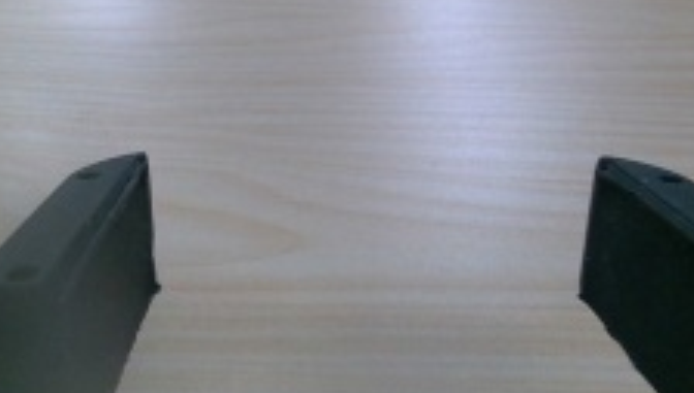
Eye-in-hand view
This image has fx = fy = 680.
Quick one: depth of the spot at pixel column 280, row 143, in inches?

about 8.4 inches

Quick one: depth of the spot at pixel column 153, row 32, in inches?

about 10.5 inches

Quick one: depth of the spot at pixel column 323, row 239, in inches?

about 7.2 inches

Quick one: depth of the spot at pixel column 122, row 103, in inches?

about 9.0 inches

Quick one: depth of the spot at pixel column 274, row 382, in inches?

about 5.8 inches

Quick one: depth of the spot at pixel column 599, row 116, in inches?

about 9.3 inches

